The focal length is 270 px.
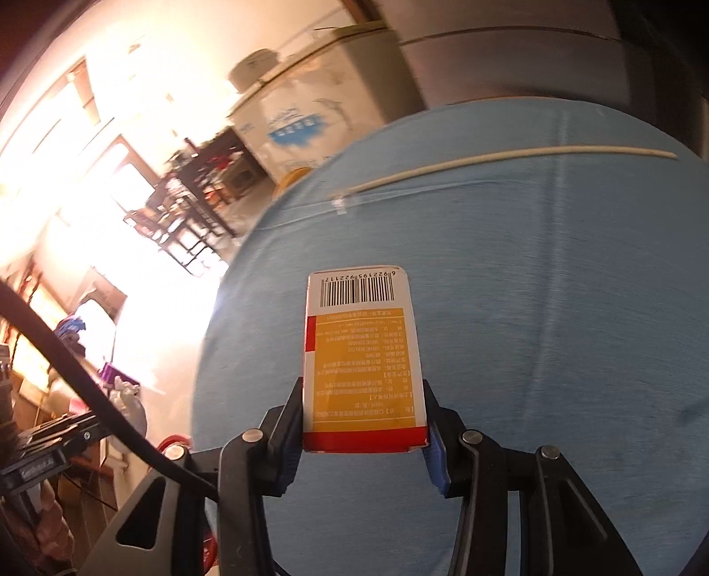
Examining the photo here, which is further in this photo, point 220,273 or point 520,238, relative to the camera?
point 220,273

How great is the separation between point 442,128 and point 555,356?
400 mm

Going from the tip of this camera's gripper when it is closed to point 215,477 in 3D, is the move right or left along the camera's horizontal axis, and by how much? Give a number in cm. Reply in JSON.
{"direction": "left", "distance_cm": 4.3}

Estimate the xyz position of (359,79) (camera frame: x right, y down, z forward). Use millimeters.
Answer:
(4, -778, 662)

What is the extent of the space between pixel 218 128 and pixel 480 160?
3.442m

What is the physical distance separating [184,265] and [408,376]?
2.702 m

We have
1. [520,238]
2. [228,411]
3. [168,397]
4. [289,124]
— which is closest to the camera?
[520,238]

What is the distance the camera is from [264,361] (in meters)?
0.243

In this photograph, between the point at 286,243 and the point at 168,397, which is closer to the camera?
the point at 286,243

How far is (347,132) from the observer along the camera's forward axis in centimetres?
92.2

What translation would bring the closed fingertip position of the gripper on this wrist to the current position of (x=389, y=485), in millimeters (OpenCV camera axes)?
(17, 67, 9)

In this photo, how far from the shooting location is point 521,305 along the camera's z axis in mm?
160

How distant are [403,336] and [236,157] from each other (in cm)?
350.5

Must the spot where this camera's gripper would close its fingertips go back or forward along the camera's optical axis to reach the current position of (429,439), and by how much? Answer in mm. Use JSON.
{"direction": "back", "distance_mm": 46}

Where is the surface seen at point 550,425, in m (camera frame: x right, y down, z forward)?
(0.107, 0.063, 0.114)

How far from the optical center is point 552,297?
0.496 ft

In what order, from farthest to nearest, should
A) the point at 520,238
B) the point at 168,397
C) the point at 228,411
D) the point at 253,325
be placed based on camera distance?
the point at 168,397, the point at 253,325, the point at 228,411, the point at 520,238

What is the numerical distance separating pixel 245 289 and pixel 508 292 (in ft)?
0.983

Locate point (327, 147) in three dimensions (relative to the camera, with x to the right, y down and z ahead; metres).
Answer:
(-0.140, -0.745, 1.061)

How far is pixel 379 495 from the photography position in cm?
13.7

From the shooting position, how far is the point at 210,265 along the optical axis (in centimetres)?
211.0

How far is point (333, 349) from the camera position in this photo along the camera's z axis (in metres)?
0.102

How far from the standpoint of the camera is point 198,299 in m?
1.859

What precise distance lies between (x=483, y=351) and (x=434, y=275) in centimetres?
7.6

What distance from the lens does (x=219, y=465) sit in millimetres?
64

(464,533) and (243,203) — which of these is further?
(243,203)

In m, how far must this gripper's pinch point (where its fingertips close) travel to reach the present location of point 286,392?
0.107
